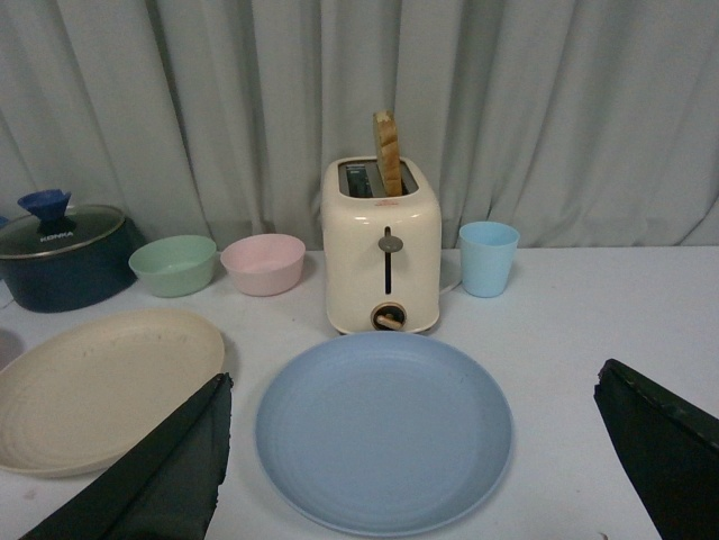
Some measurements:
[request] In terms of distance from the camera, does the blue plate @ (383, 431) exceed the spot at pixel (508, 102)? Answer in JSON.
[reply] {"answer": false}
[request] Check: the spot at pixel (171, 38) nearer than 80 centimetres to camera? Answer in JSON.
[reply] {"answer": true}
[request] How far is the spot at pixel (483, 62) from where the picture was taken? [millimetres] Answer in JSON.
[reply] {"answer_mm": 570}
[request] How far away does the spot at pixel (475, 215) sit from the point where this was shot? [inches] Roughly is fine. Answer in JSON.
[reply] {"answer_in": 26}
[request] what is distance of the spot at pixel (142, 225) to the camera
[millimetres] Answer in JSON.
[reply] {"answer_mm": 697}
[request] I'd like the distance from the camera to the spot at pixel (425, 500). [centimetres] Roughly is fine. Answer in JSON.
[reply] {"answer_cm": 35}
